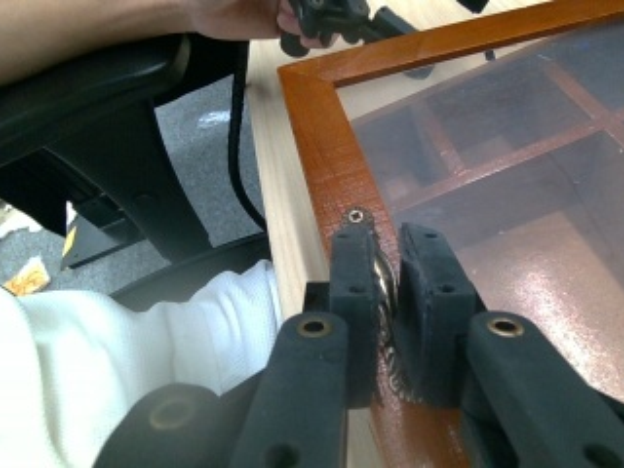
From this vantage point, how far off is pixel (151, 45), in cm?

Roughly 33.6 cm.

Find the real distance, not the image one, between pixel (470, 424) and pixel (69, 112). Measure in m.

Approximately 0.363 m.

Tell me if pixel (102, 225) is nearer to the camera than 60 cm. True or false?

False.

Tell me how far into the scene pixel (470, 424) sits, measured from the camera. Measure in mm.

Roughly 73 mm.

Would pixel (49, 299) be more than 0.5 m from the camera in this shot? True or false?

False.

